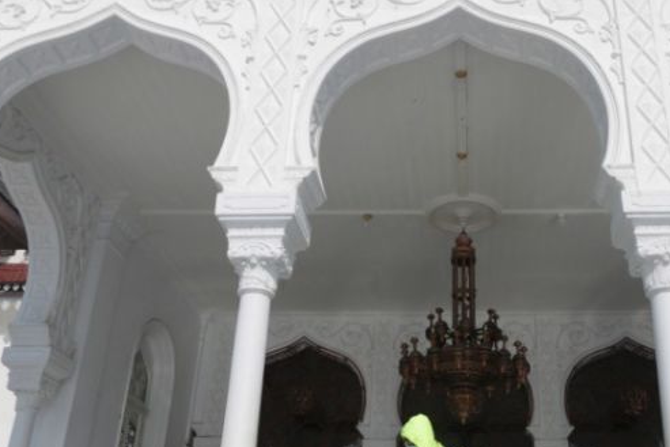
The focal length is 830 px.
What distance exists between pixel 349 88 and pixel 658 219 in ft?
9.47

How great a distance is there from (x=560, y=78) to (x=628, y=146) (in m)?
1.21

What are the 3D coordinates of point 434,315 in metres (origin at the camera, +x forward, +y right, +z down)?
(7.96, 0.97, 0.89)

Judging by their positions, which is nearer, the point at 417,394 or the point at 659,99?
the point at 659,99

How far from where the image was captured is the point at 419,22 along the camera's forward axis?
5.80 metres

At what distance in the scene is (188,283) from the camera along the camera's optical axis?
10305mm

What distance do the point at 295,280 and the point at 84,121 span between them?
329cm

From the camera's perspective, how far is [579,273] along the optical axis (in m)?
9.39

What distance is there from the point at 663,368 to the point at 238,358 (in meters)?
2.48

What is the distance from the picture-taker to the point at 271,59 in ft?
19.1

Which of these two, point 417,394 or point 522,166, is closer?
point 522,166

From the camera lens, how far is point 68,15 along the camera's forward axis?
20.8 ft

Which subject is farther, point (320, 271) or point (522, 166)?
point (320, 271)

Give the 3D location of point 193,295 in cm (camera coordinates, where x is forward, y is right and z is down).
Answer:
(1058, -167, 89)

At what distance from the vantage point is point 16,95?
7294mm

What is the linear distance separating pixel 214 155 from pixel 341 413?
4287 mm

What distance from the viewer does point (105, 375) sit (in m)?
8.57

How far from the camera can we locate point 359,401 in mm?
10602

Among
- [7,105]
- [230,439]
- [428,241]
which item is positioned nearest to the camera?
[230,439]

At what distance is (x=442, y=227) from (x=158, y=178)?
2.85 m

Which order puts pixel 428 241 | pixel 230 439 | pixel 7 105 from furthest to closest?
pixel 428 241, pixel 7 105, pixel 230 439

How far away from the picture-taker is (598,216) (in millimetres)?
8205

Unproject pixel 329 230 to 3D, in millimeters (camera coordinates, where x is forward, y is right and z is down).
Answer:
(8943, -24, 75)
